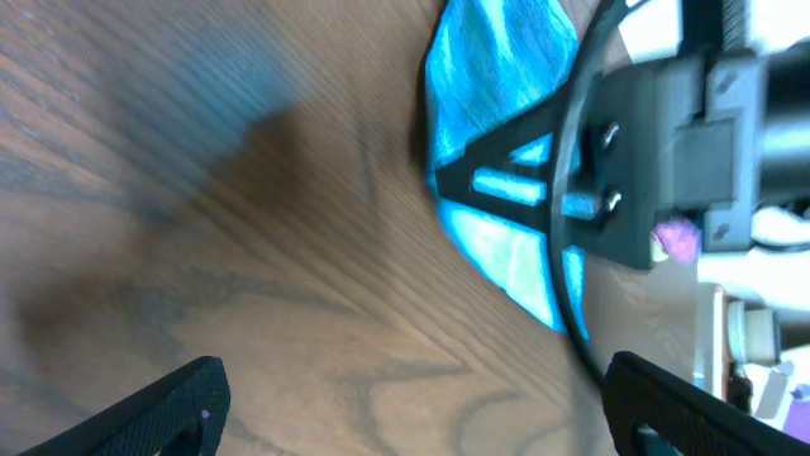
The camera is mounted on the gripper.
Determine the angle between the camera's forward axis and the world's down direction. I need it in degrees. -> 46
